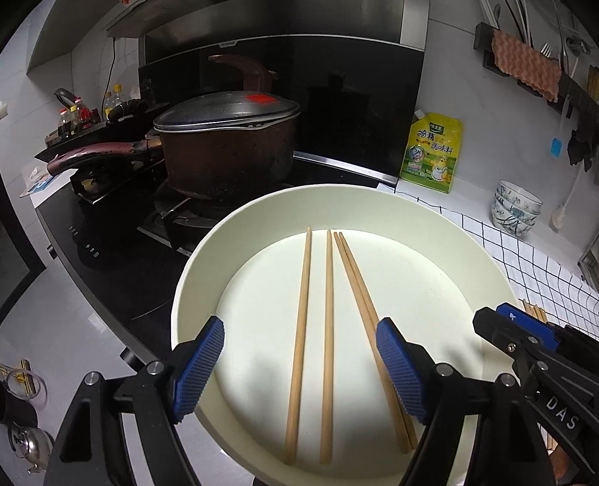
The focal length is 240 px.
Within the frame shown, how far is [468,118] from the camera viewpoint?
38.7 cm

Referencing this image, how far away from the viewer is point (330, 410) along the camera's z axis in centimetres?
13.9

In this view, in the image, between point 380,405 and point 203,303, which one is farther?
point 203,303

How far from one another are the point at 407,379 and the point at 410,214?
0.226 metres

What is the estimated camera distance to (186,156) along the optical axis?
23.7 centimetres

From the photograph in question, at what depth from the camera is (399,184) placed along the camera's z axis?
0.477 m

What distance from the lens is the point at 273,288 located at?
22.2 cm

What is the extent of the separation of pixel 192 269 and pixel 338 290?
0.435 feet

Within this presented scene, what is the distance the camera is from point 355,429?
0.128 meters

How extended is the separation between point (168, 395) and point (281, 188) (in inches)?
11.10

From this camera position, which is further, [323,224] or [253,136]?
[323,224]

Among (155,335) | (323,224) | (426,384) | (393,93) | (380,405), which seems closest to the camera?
(426,384)

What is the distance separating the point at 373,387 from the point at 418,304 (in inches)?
4.01

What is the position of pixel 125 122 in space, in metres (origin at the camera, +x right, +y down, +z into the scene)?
(-0.310, -0.221, 0.312)

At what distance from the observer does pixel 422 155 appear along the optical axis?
0.463 metres

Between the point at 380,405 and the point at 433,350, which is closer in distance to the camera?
the point at 380,405

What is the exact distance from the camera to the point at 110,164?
43.2cm

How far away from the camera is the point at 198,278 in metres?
0.170

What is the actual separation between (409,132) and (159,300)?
54.9 cm

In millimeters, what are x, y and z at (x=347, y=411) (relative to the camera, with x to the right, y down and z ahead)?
(34, 119, 140)

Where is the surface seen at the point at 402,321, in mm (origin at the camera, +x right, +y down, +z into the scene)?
(96, 72, 202)

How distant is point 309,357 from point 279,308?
2.09 inches

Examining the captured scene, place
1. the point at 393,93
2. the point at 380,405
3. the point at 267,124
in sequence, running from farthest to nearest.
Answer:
1. the point at 393,93
2. the point at 267,124
3. the point at 380,405
